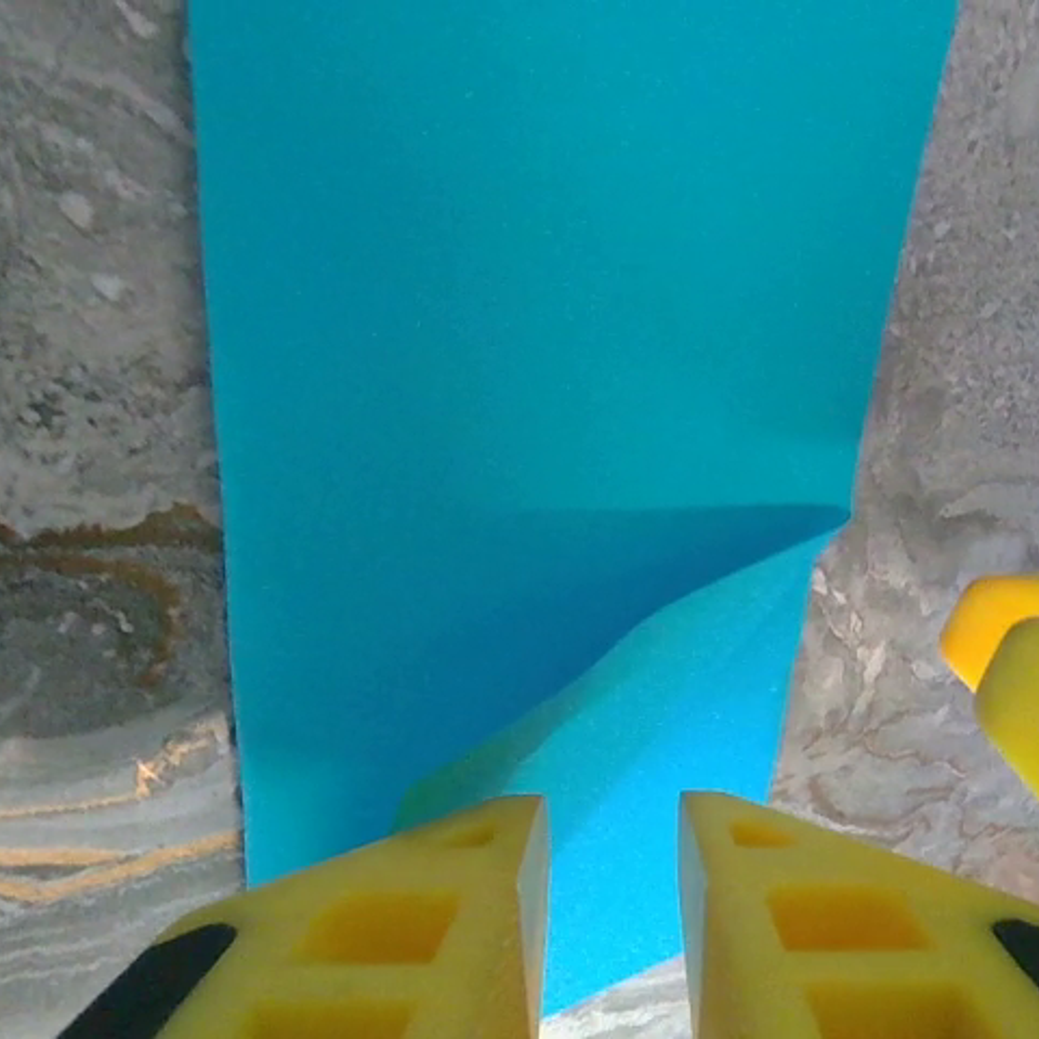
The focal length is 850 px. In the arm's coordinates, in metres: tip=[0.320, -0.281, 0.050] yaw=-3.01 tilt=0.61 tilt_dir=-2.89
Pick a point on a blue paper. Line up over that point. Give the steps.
Blue paper: at (550, 258)
Going straight down, the gripper lands at: (478, 703)
Offset right in the picture ~ 0.012 m
Offset up in the picture ~ 0.059 m
Picture right, in the arm's axes = (cos(yaw), sin(yaw)) = (cos(-3.01), sin(-3.01)) = (-0.991, -0.131)
Picture up, in the arm's axes = (-sin(yaw), cos(yaw)) = (0.131, -0.991)
Move = offset right * picture right + offset up * picture up = 0.012 * (-0.991, -0.131) + 0.059 * (0.131, -0.991) = (-0.004, -0.060) m
New position = tip + move = (0.320, -0.281) + (-0.004, -0.060) = (0.316, -0.341) m
Length of the move = sqrt((-0.004)**2 + (-0.060)**2) = 0.060 m
Lined up already (within 0.02 m)? 0.060 >= 0.02, so no
